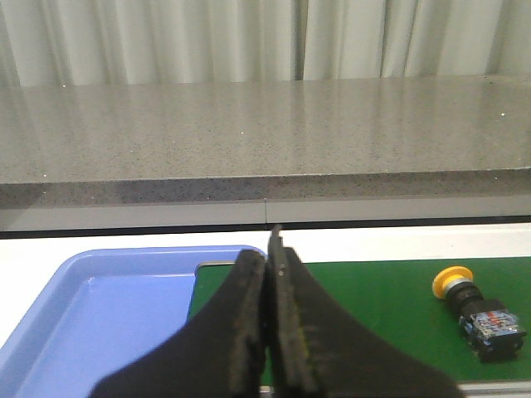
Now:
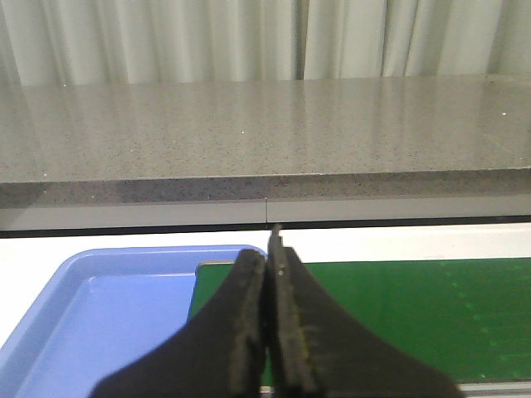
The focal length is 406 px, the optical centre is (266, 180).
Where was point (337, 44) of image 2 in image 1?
[336, 45]
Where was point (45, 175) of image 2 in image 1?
[44, 176]
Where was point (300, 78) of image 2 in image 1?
[300, 79]
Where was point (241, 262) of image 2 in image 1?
on the gripper
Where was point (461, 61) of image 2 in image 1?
[460, 62]
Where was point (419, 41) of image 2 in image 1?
[418, 42]
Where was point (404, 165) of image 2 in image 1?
[403, 165]
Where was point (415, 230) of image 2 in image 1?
[414, 230]
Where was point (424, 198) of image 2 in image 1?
[423, 198]
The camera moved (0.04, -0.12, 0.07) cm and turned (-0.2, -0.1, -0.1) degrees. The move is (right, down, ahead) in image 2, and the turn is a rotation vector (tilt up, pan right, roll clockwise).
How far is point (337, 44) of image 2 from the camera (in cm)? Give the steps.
In image 1: (336, 45)
Lens distortion: small
Corrected for the turn = (336, 45) rotated by (0.2, 0.1, 0.1) degrees = (337, 44)
Parallax in x = 337 − 337 = 0 px, too small to triangulate
Depth ≈ 114.1 cm
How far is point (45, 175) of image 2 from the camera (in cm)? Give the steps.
In image 1: (44, 176)
Lens distortion: small
Corrected for the turn = (44, 176) rotated by (0.2, 0.1, 0.1) degrees = (45, 174)
Parallax in y = 174 − 175 = -1 px, too small to triangulate
Depth ≈ 61.3 cm
